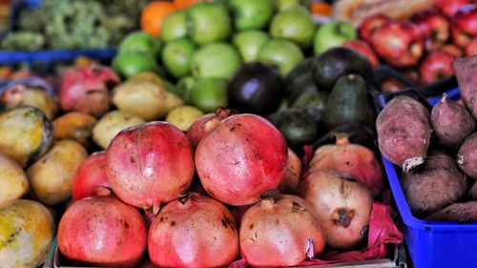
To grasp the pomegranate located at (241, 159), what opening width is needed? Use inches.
I'd say 3.8 in.
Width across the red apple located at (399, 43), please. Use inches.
Something like 3.0 in.
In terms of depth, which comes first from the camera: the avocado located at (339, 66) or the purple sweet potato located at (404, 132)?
The purple sweet potato is closer to the camera.
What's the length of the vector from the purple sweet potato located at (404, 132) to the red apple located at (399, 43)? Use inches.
Best guess: 17.7 in.
